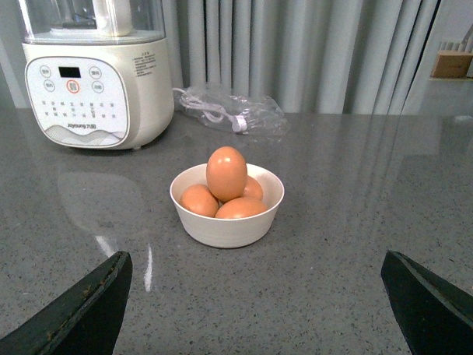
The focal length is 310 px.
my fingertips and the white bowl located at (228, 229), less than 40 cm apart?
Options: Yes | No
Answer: Yes
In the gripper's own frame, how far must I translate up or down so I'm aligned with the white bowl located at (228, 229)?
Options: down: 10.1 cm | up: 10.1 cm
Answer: down: 10.1 cm
